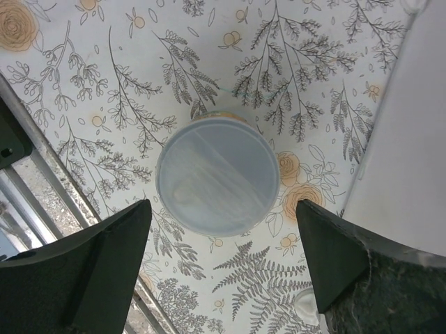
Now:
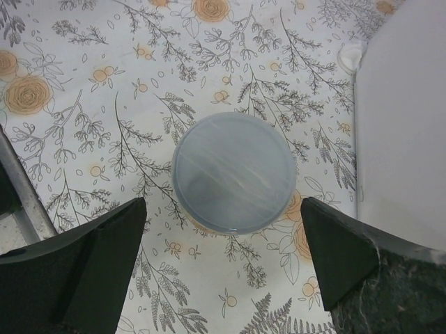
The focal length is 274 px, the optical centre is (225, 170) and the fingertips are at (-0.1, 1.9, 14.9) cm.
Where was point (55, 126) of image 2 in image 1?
[49, 68]
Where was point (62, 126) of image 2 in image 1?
[56, 68]
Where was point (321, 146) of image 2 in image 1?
[337, 112]
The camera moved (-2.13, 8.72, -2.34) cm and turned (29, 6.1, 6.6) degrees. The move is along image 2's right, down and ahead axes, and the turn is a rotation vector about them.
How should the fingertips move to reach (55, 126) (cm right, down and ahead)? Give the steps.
Same point in image 1: (49, 68)
Lens distortion: small
With the camera's turn undone = (49, 68) rotated by (-29, -6.1, -6.6) degrees = (9, 232)
Parallax in y = 232 - 126 = 106 px
Pixels from centre = 232 - 170 = 62 px
Depth = (focal length * move down - pixels from centre * move ahead) / parallax = (274 * 8.72 - 62 * (-2.34)) / 106 = (2389.28 - (-145.08)) / 106 = 2534.36 / 106 = 23.9 cm
Right of the camera ≈ -15.0 cm
Down from the camera ≈ -3.8 cm
From the fingertips = (right, down, depth) - fingertips = (-15.0, -3.8, 23.9) - (-0.1, 1.9, 14.9) = (-14.9, -5.7, 9.0) cm
If I closed now, would that point be between the fingertips? no
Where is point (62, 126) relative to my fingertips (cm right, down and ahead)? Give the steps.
Same point in image 1: (56, 68)
Lens distortion: small
With the camera's turn undone = (56, 68) rotated by (-29, -6.1, -6.6) degrees = (17, 232)
Parallax in y = 232 - 126 = 106 px
Pixels from centre = 232 - 170 = 62 px
Depth = (focal length * move down - pixels from centre * move ahead) / parallax = (274 * 8.72 - 62 * (-2.34)) / 106 = (2389.28 - (-145.08)) / 106 = 2534.36 / 106 = 23.9 cm
Right of the camera ≈ -14.4 cm
Down from the camera ≈ -3.9 cm
From the fingertips = (right, down, depth) - fingertips = (-14.4, -3.9, 23.9) - (-0.1, 1.9, 14.9) = (-14.3, -5.8, 9.0) cm
If I closed now, would that point be between the fingertips? no
